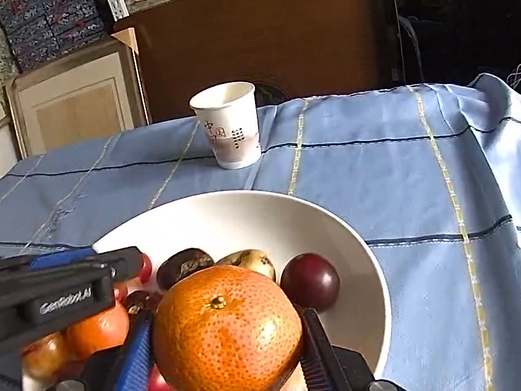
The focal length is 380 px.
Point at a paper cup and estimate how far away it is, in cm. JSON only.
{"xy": [230, 124], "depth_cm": 39.2}
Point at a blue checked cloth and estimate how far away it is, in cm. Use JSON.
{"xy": [502, 247], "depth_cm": 23.1}
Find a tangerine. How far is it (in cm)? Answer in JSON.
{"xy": [227, 337], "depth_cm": 10.2}
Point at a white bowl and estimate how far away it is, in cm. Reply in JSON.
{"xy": [355, 259], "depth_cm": 24.2}
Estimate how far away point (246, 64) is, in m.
1.151
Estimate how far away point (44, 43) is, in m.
1.326
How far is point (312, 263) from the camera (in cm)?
23.4
